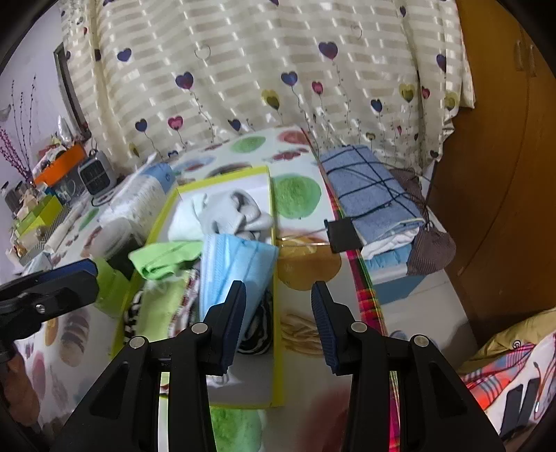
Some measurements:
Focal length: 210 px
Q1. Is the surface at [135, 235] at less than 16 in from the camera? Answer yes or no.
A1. yes

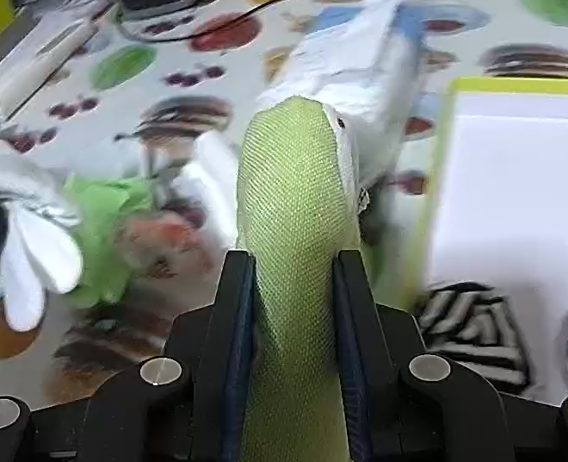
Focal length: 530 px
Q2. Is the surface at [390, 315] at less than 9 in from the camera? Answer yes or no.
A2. yes

